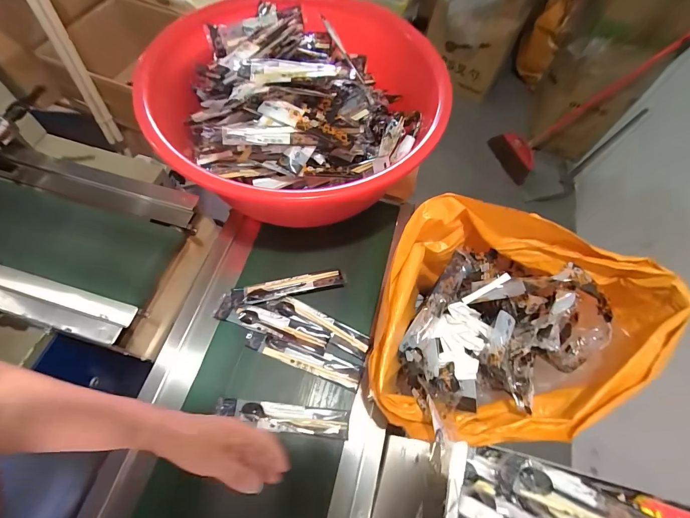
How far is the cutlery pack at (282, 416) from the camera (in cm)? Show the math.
Opposite edges: (215, 410), (348, 426)
Actual size: about 24.1 cm
Size in the image = sqrt((348 - 215)^2 + (426 - 410)^2) = 134 px
Focal length: about 340 px
Distance from the camera = focal length * actual size / size in the image = 340 * 24.1 / 134 = 61.1 cm
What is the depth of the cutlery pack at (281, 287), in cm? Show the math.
Opposite edges: (232, 298), (342, 276)
Actual size: about 23.4 cm
Size in the image = sqrt((342 - 232)^2 + (298 - 276)^2) = 112 px
Distance from the camera = focal length * actual size / size in the image = 340 * 23.4 / 112 = 71.0 cm
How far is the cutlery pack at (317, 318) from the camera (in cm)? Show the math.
Opposite edges: (270, 300), (367, 352)
Actual size: about 22.2 cm
Size in the image = sqrt((367 - 270)^2 + (352 - 300)^2) = 110 px
Distance from the camera = focal length * actual size / size in the image = 340 * 22.2 / 110 = 68.6 cm
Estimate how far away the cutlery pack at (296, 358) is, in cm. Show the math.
Opposite edges: (246, 334), (360, 380)
Actual size: about 23.7 cm
Size in the image = sqrt((360 - 246)^2 + (380 - 334)^2) = 123 px
Distance from the camera = focal length * actual size / size in the image = 340 * 23.7 / 123 = 65.5 cm
